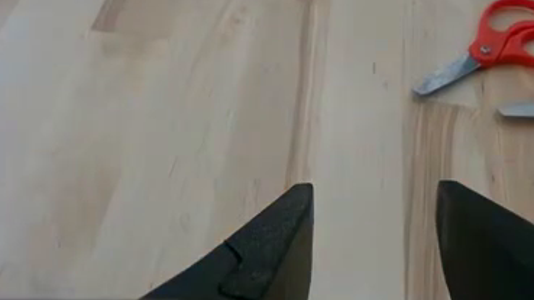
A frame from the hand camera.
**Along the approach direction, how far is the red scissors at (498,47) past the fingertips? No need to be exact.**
0.18 meters

